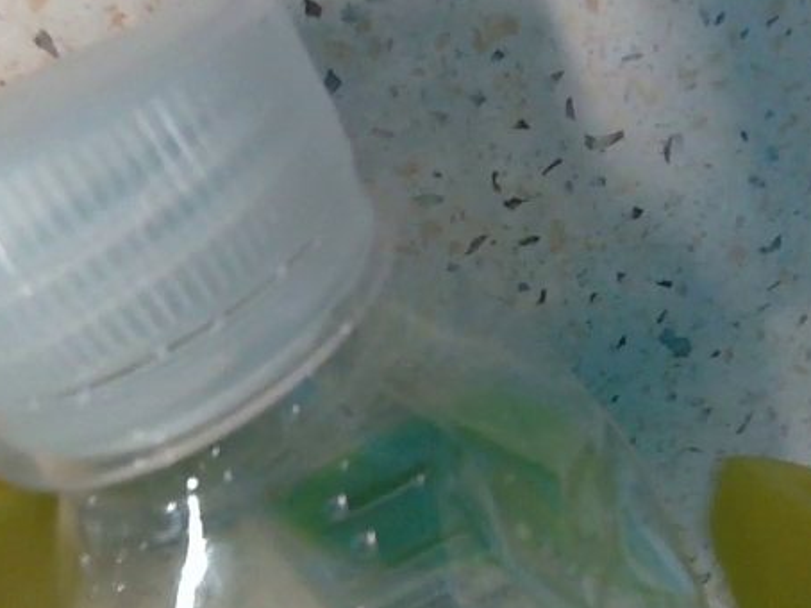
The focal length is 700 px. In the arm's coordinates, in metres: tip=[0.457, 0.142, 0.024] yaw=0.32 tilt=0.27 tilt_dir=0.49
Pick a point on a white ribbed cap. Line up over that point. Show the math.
White ribbed cap: at (106, 258)
Where the gripper would land: (391, 490)
Error right in the image ≈ -0.030 m
Error up in the image ≈ 0.040 m
Image right, in the arm's axes = (cos(yaw), sin(yaw)) = (cos(0.32), sin(0.32)) = (0.949, 0.315)
Image up, in the arm's axes = (-sin(yaw), cos(yaw)) = (-0.315, 0.949)
Move = error right × image right + error up × image up = -0.030 × (0.949, 0.315) + 0.040 × (-0.315, 0.949) = (-0.041, 0.029) m
New position = tip + move = (0.457, 0.142) + (-0.041, 0.029) = (0.416, 0.171) m
Length of the move = √((-0.041)² + 0.029²) = 0.050 m
Already lined up (within 0.02 m)? 0.050 ≥ 0.02, so no
